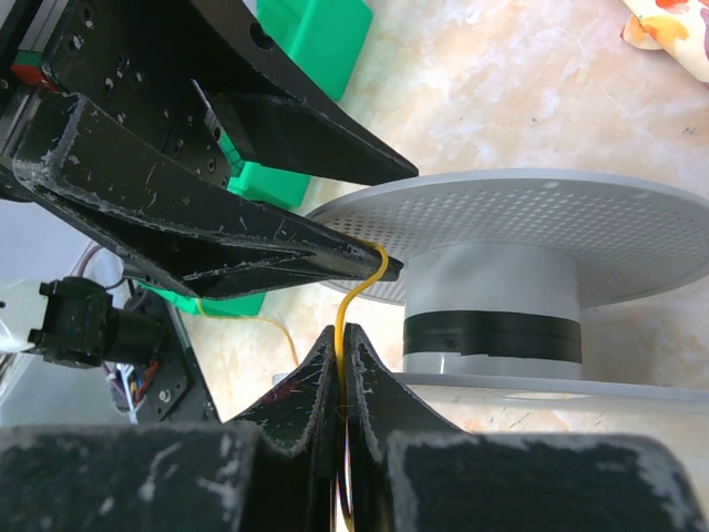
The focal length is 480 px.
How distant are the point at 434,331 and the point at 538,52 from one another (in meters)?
0.285

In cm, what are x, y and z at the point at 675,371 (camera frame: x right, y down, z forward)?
(17.8, 5.9, 26.2)

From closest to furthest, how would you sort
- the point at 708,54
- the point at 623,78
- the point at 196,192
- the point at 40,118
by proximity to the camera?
the point at 40,118 < the point at 196,192 < the point at 708,54 < the point at 623,78

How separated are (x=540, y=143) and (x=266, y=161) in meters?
0.235

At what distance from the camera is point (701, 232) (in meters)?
0.164

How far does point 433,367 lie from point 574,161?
0.709 feet

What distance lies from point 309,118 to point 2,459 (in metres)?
0.147

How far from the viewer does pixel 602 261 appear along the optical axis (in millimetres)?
196

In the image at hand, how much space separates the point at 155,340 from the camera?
0.567 meters

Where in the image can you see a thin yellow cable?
(358,288)

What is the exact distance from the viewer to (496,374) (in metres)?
0.180

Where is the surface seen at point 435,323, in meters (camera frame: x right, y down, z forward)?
(0.033, 0.023, 0.194)

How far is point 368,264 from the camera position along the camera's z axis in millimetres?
172

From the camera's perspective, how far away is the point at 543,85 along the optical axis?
36.1 centimetres

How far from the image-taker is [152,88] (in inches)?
5.64

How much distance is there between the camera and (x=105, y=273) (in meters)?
0.729

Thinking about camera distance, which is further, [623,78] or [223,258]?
[623,78]

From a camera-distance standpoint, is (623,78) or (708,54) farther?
(623,78)
